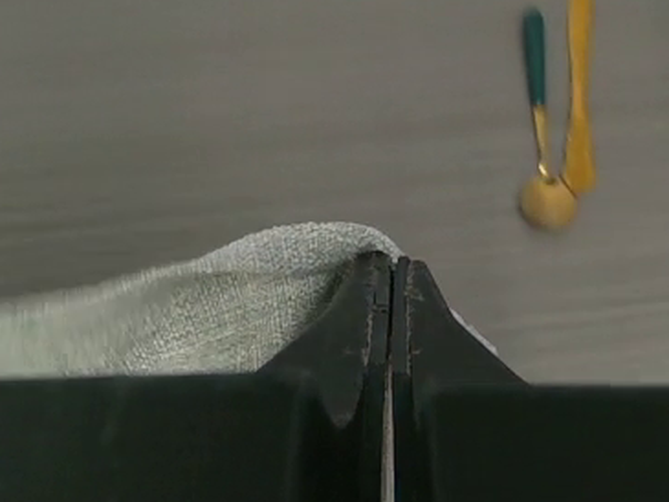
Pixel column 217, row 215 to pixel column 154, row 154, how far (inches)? 2.7
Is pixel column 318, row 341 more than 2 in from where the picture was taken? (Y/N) Y
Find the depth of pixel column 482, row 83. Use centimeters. 54.9
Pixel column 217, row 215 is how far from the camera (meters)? 0.531
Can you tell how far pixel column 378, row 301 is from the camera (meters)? 0.117
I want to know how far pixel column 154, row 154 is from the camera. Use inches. 21.6
